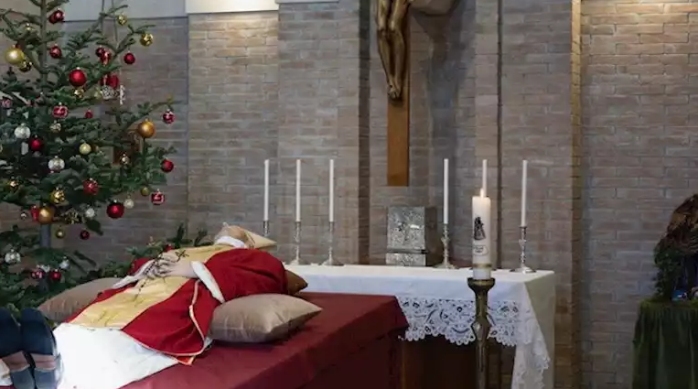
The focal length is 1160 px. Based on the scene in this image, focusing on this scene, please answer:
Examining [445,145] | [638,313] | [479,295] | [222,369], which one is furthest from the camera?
[445,145]

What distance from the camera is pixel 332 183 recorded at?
7.24 metres

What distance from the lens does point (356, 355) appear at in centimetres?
481

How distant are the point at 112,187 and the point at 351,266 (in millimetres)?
1533

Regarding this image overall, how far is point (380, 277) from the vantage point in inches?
251

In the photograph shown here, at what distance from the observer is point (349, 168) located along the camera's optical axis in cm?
758

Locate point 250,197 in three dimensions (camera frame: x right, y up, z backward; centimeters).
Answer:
(-69, -2, -816)

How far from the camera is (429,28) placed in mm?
7746

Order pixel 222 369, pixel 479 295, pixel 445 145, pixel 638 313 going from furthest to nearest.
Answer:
pixel 445 145 > pixel 638 313 > pixel 479 295 > pixel 222 369

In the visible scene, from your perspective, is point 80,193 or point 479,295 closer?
point 479,295

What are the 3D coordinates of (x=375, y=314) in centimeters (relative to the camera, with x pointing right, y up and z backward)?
(12, -52, -504)

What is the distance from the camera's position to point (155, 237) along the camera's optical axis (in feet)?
28.4

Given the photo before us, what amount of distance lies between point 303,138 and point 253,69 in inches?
30.5

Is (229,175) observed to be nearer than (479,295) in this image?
No

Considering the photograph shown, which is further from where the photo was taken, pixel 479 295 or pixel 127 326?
pixel 479 295

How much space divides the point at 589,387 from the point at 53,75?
462 cm

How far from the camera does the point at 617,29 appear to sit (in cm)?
736

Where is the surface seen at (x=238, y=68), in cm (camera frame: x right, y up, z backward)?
(-78, 89, -818)

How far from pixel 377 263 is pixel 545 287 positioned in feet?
4.54

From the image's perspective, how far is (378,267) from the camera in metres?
6.88

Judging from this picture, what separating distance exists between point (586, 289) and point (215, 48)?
121 inches

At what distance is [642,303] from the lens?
635 centimetres

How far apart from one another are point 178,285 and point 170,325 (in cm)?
33
